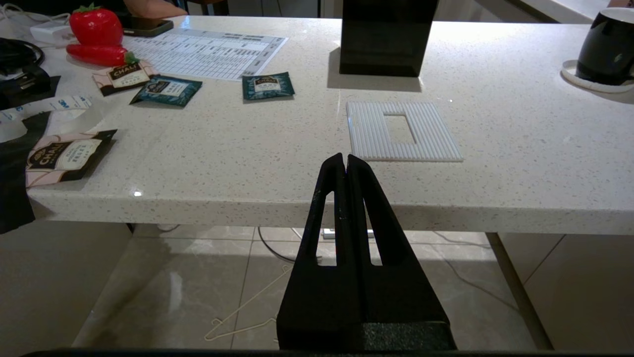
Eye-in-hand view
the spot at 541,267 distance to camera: 110.6cm
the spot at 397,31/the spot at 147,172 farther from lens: The spot at 397,31
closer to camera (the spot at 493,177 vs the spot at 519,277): The spot at 493,177
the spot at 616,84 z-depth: 50.3cm
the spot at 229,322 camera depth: 116.6cm
